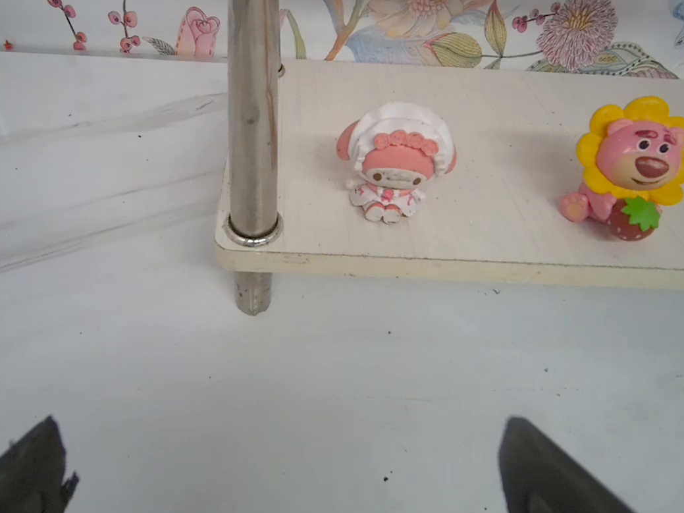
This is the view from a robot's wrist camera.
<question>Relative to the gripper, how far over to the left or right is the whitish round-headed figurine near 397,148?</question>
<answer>Roughly 0.054 m to the right.</answer>
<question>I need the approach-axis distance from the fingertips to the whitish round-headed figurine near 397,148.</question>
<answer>Looks like 0.135 m.</answer>
